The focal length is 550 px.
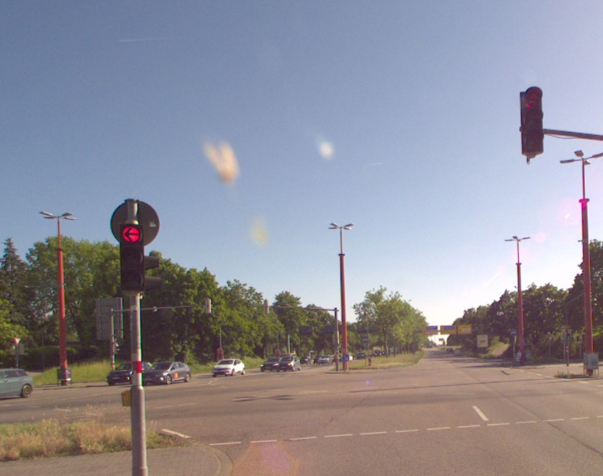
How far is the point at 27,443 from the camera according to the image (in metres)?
9.92

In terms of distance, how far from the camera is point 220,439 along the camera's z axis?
10.5 metres

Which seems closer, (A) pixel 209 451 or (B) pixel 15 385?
(A) pixel 209 451

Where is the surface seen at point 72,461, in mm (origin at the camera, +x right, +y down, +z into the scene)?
(-3512, 3481, 8948)

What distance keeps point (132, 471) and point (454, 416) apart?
7431 mm

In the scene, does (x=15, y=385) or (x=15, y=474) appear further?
(x=15, y=385)

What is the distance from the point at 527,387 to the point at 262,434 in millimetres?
13759

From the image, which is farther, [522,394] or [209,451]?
[522,394]

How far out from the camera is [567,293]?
6616cm

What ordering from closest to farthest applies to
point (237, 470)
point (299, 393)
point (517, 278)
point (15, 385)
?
point (237, 470)
point (299, 393)
point (15, 385)
point (517, 278)

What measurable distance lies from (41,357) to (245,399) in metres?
51.5

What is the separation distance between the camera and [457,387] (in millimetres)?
21022

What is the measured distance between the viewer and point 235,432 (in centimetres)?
1115

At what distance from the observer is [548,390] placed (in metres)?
18.3

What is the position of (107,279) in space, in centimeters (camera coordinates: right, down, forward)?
(-2587, 649, 8339)

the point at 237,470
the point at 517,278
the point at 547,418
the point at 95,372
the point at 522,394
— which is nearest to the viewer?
the point at 237,470

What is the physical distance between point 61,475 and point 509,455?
6.21 meters

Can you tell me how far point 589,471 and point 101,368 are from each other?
2237 inches

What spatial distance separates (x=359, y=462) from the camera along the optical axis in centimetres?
750

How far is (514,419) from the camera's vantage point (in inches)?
439

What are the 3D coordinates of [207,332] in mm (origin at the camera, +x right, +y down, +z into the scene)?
(-11917, 12831, 76350)

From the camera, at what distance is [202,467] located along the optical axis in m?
7.75

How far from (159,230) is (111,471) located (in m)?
3.40
